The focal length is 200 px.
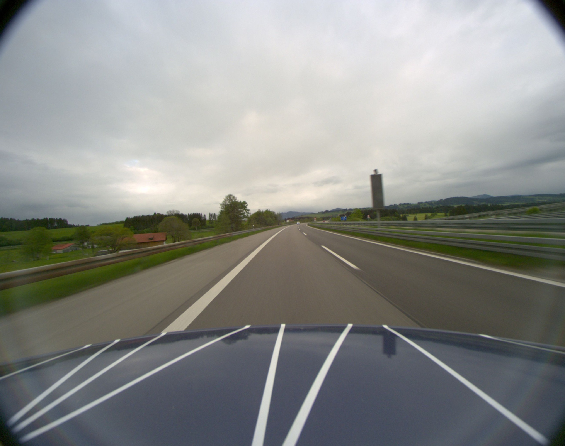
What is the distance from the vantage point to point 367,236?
16.8m

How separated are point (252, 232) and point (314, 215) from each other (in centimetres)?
4474

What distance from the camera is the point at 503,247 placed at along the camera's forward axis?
6937 mm

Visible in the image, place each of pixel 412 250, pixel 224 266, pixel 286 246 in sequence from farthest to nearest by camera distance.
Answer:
pixel 286 246
pixel 412 250
pixel 224 266

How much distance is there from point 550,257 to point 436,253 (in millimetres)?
3492

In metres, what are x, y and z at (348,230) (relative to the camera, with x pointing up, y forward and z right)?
(-0.67, 23.05, 7.49)

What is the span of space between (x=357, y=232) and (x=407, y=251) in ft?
30.2

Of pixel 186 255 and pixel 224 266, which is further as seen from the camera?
pixel 186 255

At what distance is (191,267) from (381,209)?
54.0 feet

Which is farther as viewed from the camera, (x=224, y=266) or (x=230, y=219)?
(x=230, y=219)

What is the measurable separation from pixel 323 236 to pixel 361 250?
35.8 ft

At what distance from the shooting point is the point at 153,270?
7.52 metres

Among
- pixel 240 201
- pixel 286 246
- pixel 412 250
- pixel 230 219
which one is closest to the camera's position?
pixel 412 250

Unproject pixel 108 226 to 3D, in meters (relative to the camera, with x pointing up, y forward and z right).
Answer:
(-0.62, 77.53, -68.53)

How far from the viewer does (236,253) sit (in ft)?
36.3

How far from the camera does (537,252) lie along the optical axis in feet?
20.8

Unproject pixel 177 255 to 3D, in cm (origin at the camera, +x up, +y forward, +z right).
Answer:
(-152, 988, -527)

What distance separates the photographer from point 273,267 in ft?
24.9

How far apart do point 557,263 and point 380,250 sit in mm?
6140

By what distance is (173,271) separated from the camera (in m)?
7.19

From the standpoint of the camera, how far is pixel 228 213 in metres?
39.5

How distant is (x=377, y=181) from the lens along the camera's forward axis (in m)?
18.0

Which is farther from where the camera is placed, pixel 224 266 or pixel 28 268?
pixel 28 268
